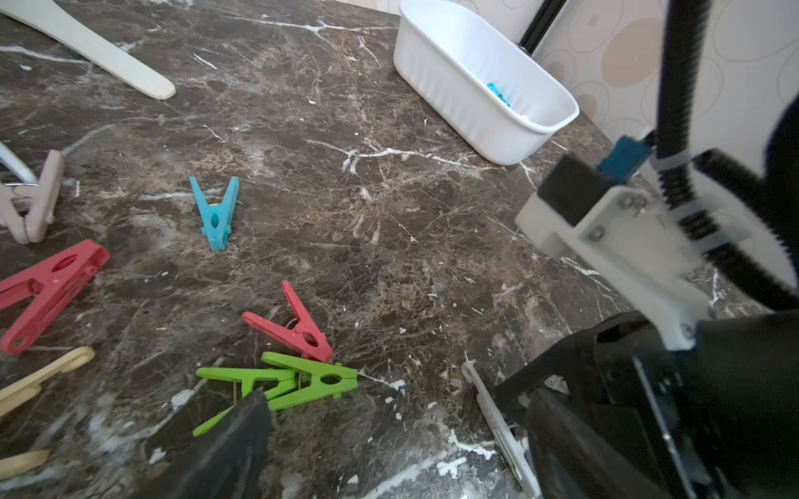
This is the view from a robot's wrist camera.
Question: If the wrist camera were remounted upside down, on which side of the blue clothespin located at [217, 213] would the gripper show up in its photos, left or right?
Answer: Left

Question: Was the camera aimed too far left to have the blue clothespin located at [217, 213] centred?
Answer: No

